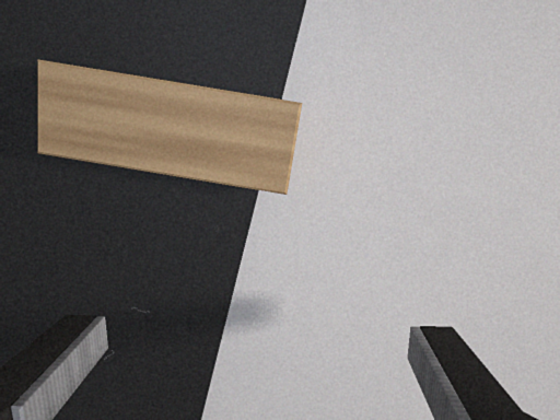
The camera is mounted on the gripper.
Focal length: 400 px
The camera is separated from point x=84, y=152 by 11.7 centimetres.
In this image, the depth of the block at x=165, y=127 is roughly 11.4 centimetres.
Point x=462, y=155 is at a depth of 12.6 centimetres.
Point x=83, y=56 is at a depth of 12.3 centimetres.
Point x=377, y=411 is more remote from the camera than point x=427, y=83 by 3.1 centimetres.
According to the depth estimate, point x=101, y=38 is 12.2 centimetres from the camera.
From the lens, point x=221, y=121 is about 11.2 centimetres away.
